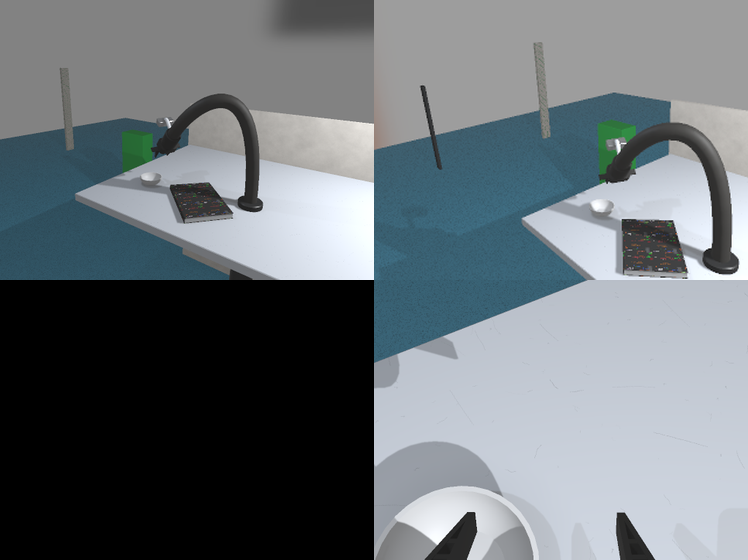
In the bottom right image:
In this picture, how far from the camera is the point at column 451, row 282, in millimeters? 1433
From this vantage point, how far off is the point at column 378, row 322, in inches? 53.3
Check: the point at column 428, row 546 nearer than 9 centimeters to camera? no
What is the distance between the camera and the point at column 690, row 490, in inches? 10.0
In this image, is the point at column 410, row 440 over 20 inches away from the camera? no
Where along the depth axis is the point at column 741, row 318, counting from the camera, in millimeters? 312
